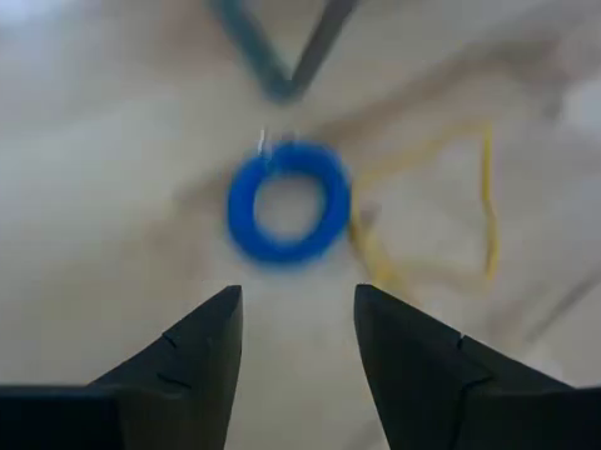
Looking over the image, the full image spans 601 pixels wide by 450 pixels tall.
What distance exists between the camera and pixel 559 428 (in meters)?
0.046

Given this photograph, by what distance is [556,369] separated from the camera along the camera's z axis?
18.6 centimetres

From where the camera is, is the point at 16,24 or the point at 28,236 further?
the point at 16,24

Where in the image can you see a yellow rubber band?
(431, 213)

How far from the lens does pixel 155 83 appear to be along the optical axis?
16.7cm

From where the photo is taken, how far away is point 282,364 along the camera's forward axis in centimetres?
14.9

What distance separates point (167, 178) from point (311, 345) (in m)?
0.086

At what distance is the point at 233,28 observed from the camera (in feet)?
0.615

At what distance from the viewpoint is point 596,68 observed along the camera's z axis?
0.262 meters

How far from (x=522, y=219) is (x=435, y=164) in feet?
0.169

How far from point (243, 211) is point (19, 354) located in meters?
0.090

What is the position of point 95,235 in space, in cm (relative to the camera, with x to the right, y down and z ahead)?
(-7.5, 0.4, 14.2)

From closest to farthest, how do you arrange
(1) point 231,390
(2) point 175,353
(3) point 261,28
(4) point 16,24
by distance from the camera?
1. (2) point 175,353
2. (1) point 231,390
3. (4) point 16,24
4. (3) point 261,28

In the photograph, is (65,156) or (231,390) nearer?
(231,390)

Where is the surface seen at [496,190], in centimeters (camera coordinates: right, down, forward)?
(9.5, -1.7, 20.7)

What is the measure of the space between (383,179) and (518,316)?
0.086 m

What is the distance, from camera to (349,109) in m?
0.194

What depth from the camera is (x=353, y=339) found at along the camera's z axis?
0.161 metres
